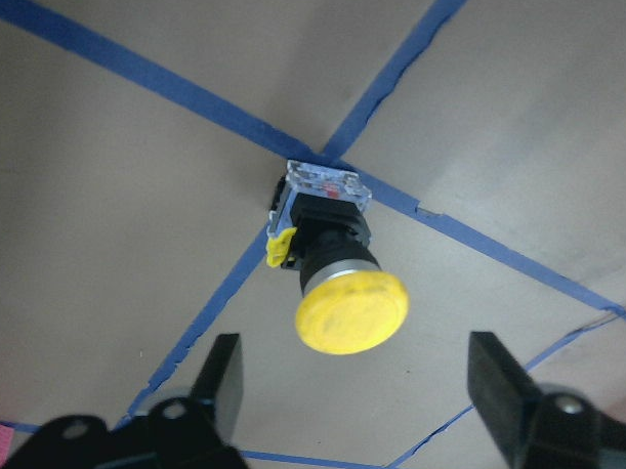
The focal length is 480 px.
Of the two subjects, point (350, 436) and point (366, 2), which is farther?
point (350, 436)

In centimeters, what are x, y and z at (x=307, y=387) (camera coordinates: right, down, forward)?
(-0.4, 10.7, 33.7)

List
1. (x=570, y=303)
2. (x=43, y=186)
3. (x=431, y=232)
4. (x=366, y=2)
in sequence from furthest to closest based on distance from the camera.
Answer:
(x=570, y=303), (x=431, y=232), (x=43, y=186), (x=366, y=2)

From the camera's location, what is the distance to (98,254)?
239mm

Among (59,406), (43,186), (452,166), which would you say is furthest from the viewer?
(59,406)

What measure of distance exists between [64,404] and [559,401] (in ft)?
0.96

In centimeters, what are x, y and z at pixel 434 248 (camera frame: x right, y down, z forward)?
(7.1, 0.8, 27.9)

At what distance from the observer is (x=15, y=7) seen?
6.72 inches

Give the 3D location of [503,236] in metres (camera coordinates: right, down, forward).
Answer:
(0.113, 0.001, 0.284)

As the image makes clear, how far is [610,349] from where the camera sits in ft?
1.26

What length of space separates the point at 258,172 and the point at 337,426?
0.23 meters

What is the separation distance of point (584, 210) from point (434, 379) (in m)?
0.16

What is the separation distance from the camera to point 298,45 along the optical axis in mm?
196

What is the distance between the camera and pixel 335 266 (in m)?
0.18

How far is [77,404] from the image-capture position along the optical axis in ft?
0.99

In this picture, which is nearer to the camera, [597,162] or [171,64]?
[171,64]

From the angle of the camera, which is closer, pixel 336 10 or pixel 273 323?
pixel 336 10

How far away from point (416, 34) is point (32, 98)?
0.16 metres

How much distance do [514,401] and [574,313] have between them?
26.5 centimetres

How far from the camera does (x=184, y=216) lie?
0.23 meters

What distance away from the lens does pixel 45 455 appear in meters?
0.09

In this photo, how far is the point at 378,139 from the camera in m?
0.23

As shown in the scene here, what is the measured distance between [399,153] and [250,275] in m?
0.10
